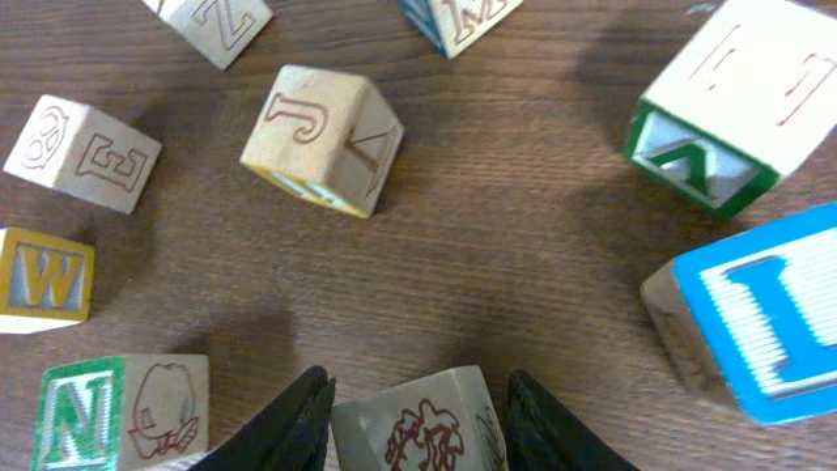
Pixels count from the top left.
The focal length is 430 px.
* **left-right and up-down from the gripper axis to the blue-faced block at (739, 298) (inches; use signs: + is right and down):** [2, -1]
